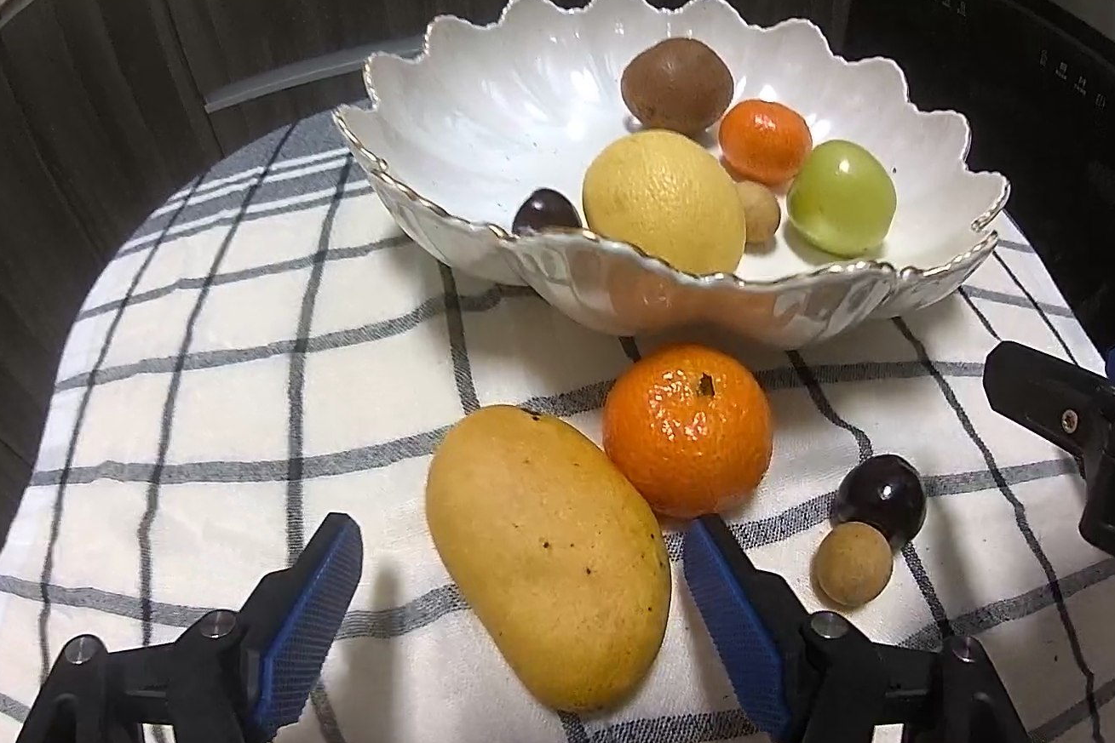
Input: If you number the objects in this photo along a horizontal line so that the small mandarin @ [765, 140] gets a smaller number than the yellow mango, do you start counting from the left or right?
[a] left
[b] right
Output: b
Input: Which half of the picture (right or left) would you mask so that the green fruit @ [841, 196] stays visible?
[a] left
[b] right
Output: a
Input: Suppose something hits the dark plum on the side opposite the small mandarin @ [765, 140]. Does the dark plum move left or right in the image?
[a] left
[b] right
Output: b
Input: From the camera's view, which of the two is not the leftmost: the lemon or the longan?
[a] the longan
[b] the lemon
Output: a
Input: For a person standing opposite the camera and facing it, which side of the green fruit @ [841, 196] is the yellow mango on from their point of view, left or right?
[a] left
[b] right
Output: b
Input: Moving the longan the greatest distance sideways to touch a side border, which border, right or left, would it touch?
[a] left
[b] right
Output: a
